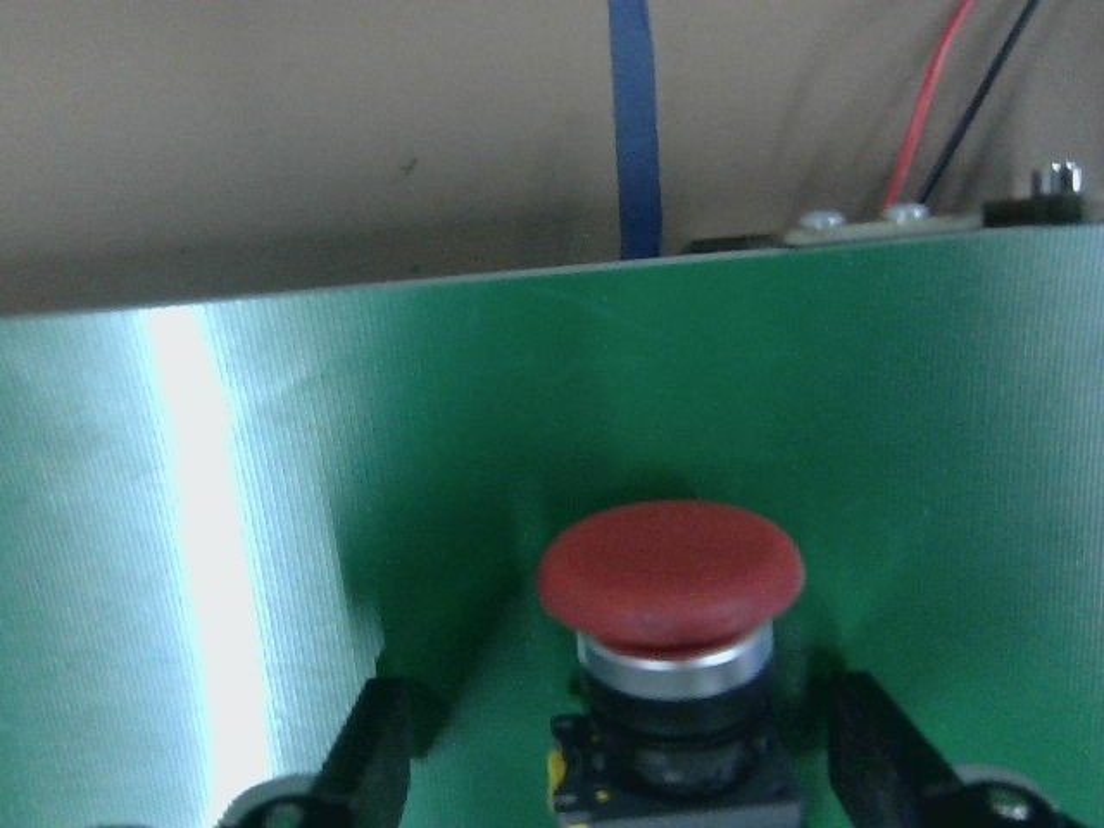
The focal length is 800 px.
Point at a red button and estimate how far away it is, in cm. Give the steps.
Pixel: (664, 578)
Edges: (539, 579), (802, 579)
Size in the image = 802 - 539 = 263 px
Actual size ≈ 4.1 cm
Distance = focal length * actual size / size in the image = 800 * 4.1 / 263 = 12.5 cm
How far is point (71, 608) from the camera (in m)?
0.141
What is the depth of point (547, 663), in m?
0.145
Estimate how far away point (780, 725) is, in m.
0.147
